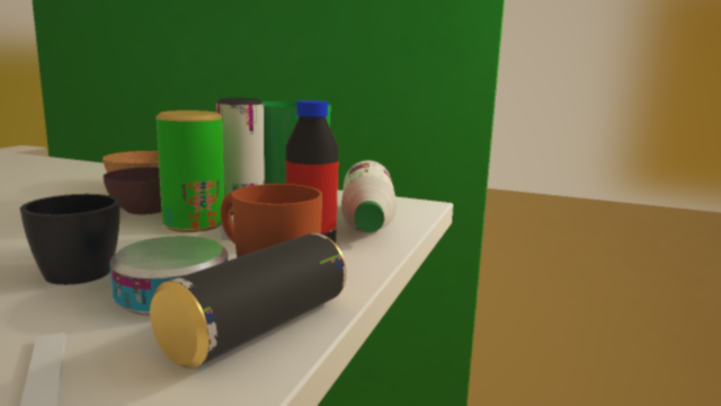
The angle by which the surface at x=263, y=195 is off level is 89 deg.
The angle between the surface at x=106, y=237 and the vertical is 9 deg.
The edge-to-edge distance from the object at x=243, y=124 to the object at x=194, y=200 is 0.6 inches.
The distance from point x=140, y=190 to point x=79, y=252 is 7.5 inches.
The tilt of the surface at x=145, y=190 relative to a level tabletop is 79 deg.
